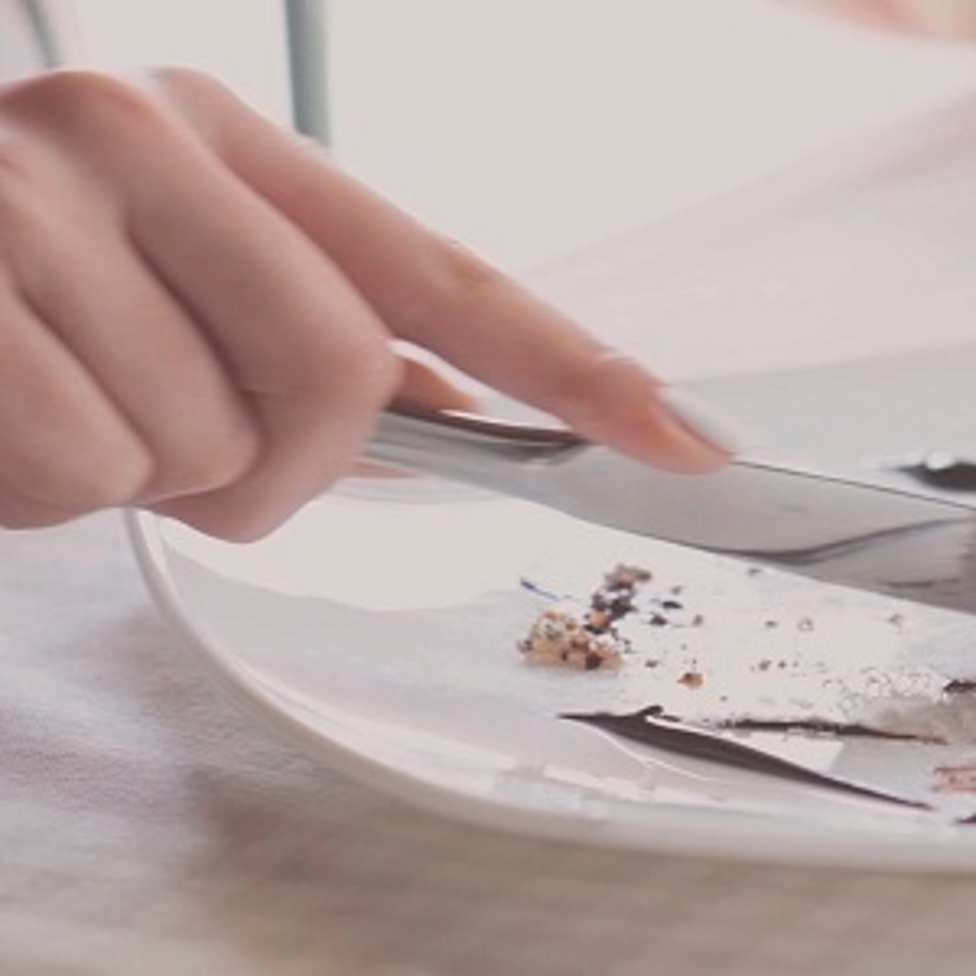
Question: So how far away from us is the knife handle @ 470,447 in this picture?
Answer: 0.534m

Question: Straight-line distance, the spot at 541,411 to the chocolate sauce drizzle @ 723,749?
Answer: 0.054m

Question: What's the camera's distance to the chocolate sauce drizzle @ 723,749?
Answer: 0.525m

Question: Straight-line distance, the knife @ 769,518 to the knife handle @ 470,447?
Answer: 0.047m

